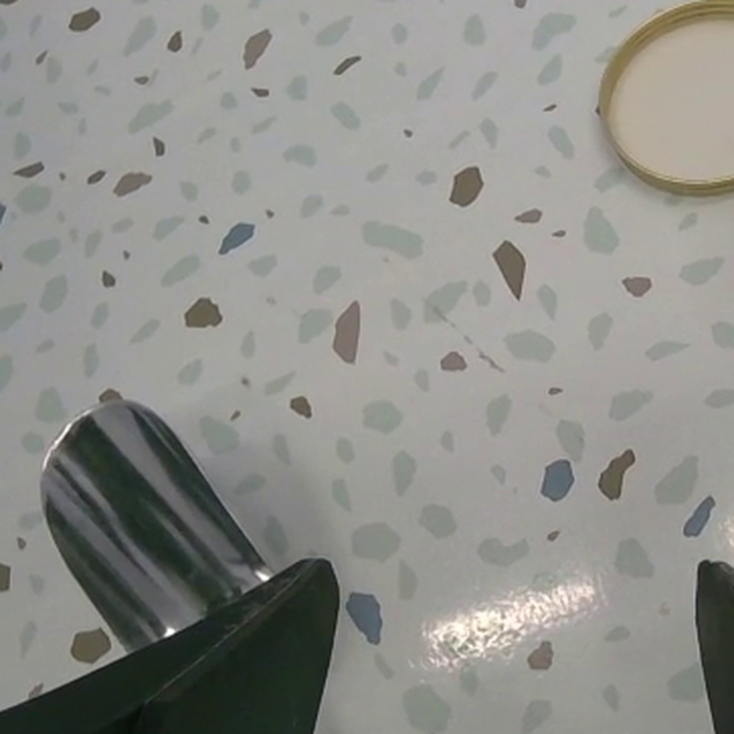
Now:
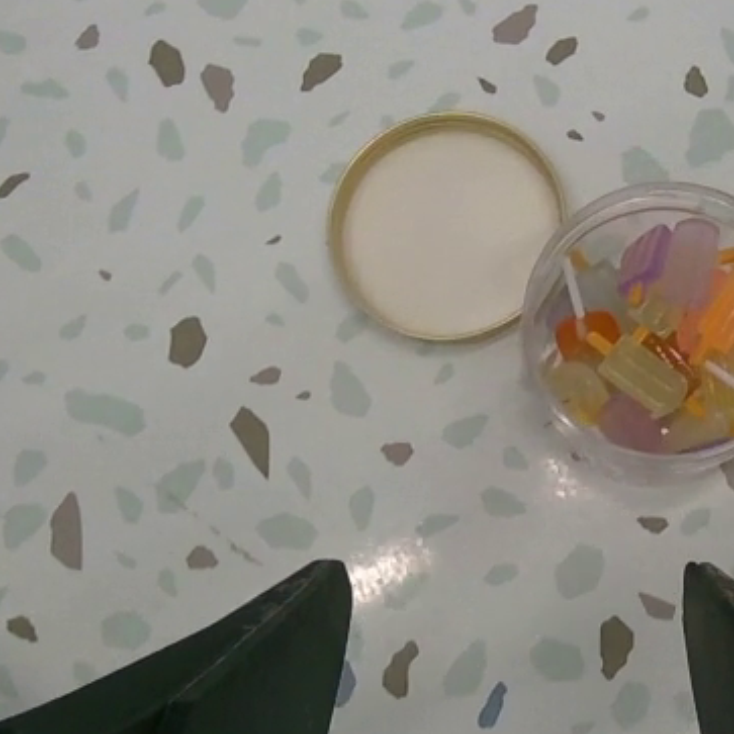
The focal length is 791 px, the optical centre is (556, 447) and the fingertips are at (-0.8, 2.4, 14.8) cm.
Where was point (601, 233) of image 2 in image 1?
out of view
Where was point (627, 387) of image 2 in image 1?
out of view
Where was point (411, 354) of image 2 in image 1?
[659, 203]
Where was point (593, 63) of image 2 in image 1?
out of view
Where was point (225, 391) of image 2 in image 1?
[492, 227]
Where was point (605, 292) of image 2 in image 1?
out of view
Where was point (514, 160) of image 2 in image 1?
out of view
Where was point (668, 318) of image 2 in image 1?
out of view
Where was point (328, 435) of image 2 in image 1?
[577, 268]
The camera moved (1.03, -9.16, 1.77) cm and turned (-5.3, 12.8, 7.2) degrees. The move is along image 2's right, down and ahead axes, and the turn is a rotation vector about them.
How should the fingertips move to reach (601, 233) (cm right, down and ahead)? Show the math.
In image 1: out of view, so can't triangulate
Depth ≈ 24.5 cm
Right of the camera = (x - centre x) · depth / focal length = (601 - 556) · 24.5 / 791 = 1.4 cm
Down from the camera = (y - centre y) · depth / focal length = (233 - 447) · 24.5 / 791 = -6.6 cm
Offset = (right, down, depth) - fingertips = (1.4, -6.6, 24.5) - (-0.8, 2.4, 14.8) = (2.2, -9.0, 9.7) cm
Between the fingers? no
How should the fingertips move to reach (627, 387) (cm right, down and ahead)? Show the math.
In image 1: out of view, so can't triangulate
Depth ≈ 24.5 cm
Right of the camera = (x - centre x) · depth / focal length = (627 - 556) · 24.5 / 791 = 2.2 cm
Down from the camera = (y - centre y) · depth / focal length = (387 - 447) · 24.5 / 791 = -1.9 cm
Offset = (right, down, depth) - fingertips = (2.2, -1.9, 24.5) - (-0.8, 2.4, 14.8) = (3.0, -4.3, 9.7) cm
Between the fingers? no
